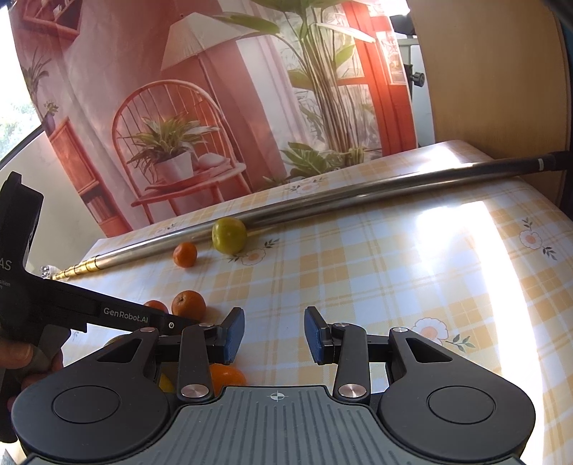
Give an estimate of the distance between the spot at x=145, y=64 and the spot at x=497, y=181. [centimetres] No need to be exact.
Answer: 85 centimetres
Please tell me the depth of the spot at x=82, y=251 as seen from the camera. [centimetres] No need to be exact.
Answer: 116 centimetres
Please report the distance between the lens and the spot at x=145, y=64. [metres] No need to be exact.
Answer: 0.56 metres
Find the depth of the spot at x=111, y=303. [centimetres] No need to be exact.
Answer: 14 centimetres
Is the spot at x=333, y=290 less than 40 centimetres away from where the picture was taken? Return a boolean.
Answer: True
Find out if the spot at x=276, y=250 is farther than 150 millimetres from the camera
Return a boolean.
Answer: True
